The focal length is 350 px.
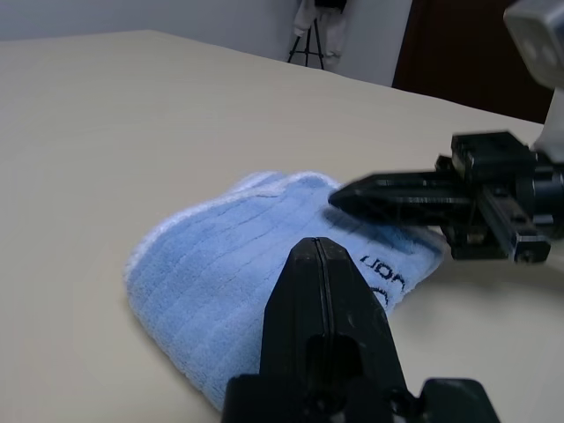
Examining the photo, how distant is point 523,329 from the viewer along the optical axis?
0.22 m

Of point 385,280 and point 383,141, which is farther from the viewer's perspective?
point 383,141

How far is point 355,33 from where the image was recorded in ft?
7.57

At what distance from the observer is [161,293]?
172mm

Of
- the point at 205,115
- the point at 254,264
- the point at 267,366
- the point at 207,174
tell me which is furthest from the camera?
the point at 205,115

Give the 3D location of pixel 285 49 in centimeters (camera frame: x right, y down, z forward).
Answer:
(2.0, -108.1, 226.1)

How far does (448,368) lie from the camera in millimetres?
189

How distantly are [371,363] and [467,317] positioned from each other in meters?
0.19

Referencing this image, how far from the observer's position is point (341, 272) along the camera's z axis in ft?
0.29

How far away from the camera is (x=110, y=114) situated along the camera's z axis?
43.0 centimetres

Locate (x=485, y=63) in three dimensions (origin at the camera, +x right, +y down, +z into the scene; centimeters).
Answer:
(113.4, -84.2, 191.5)

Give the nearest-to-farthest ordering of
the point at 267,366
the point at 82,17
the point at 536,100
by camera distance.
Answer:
the point at 267,366, the point at 82,17, the point at 536,100

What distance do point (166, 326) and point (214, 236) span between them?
1.98 inches

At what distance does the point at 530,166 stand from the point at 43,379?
0.888 feet

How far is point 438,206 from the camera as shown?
0.20 m

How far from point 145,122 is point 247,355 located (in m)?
0.35

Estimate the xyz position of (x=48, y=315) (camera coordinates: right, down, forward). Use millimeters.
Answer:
(-129, 56, 190)

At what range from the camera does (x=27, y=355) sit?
6.69 inches

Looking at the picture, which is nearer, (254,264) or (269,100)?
(254,264)

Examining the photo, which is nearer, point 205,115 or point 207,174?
point 207,174

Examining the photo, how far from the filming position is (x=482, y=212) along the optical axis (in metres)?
0.19

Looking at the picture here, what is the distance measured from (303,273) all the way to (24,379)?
6.23 inches

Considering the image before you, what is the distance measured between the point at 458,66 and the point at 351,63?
0.72 meters
